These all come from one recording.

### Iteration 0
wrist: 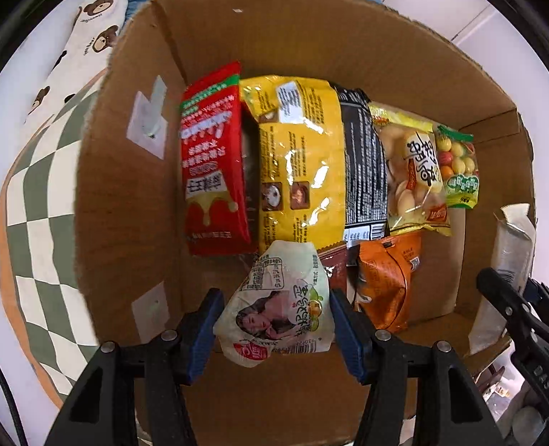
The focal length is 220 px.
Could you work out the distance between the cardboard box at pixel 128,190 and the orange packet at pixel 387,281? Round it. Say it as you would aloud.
seven inches


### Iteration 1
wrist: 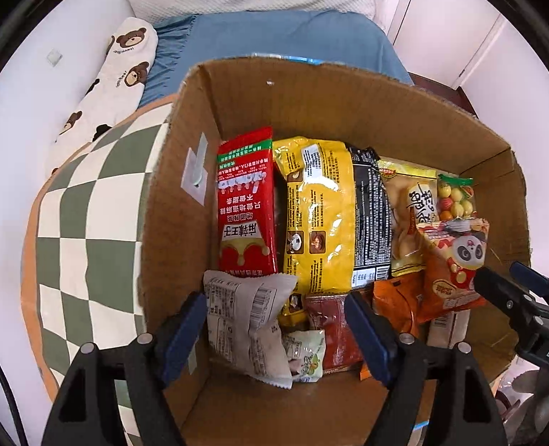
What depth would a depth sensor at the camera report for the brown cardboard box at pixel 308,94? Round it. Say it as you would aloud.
six inches

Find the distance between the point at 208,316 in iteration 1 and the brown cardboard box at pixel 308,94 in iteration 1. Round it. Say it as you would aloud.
seven inches


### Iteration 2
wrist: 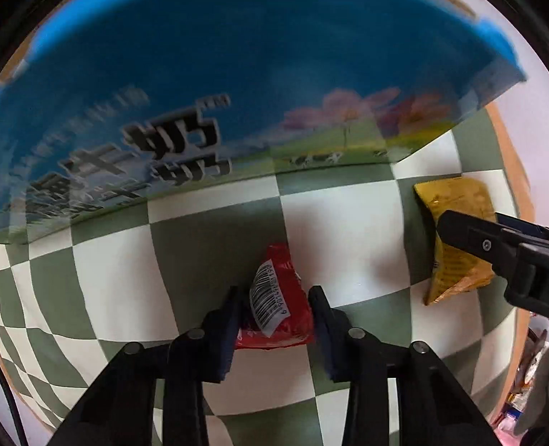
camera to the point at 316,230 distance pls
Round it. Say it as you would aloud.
five inches

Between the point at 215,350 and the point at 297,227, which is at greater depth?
the point at 297,227

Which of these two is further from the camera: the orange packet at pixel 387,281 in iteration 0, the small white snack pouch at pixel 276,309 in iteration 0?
the orange packet

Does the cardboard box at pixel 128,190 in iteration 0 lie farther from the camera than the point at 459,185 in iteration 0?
nope

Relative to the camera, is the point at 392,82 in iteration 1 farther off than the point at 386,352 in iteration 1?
yep

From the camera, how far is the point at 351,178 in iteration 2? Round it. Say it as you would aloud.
five inches

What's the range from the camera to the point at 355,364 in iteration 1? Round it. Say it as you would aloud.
seven inches

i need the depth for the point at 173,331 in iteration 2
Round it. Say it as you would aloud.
four inches

